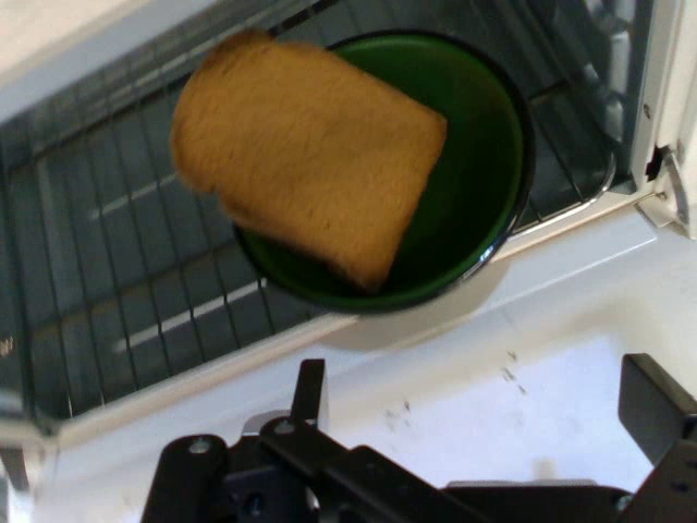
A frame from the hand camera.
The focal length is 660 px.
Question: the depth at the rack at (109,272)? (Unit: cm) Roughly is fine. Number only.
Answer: 48

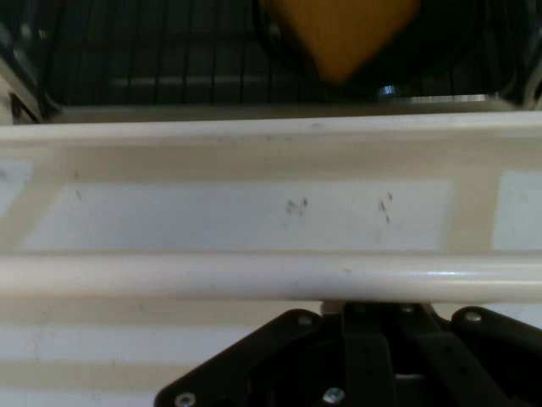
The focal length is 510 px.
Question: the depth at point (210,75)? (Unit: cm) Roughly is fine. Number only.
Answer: 45

